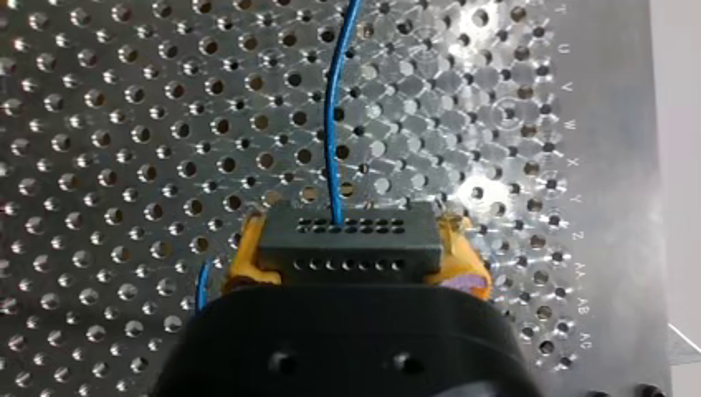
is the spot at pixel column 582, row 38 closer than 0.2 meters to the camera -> no
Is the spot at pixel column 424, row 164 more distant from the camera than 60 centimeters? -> no
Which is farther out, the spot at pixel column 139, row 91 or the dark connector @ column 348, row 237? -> The spot at pixel column 139, row 91.
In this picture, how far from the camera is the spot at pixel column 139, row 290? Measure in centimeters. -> I'd estimate 26.1 centimeters.
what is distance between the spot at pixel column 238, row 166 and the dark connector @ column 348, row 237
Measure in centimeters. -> Estimated: 15.5 centimeters.
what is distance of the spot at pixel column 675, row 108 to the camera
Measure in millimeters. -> I'd estimate 279 millimeters.
